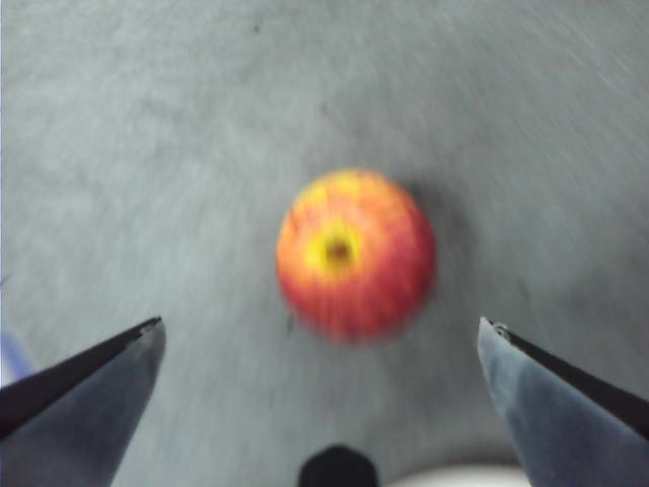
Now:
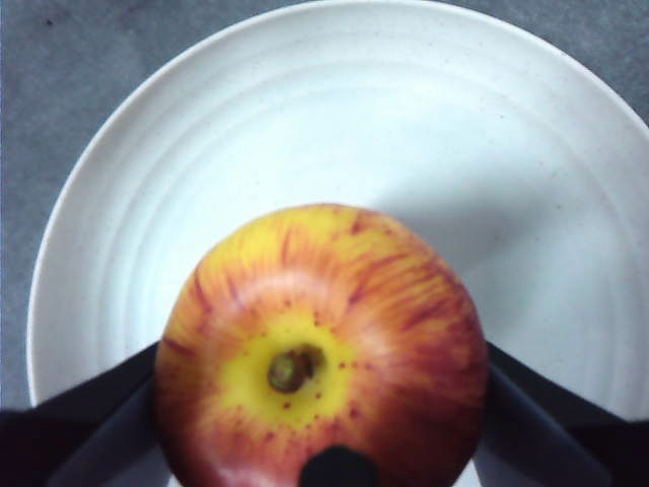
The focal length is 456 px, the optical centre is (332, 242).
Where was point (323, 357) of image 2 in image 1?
moved
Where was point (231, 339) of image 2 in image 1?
moved
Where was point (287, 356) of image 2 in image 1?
moved
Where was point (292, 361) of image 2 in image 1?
moved
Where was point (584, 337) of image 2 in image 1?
out of view
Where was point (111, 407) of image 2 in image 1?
on the gripper
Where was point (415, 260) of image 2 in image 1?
moved
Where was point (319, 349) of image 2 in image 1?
moved
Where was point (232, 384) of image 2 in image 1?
moved
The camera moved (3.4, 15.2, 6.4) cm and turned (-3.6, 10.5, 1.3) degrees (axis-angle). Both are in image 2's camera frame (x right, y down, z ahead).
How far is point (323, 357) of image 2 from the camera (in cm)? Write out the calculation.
Match in image 1: it moved, so can't triangulate
Estimated depth ≈ 8.4 cm
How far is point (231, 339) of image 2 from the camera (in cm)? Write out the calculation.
Match in image 1: it moved, so can't triangulate
Estimated depth ≈ 8.6 cm
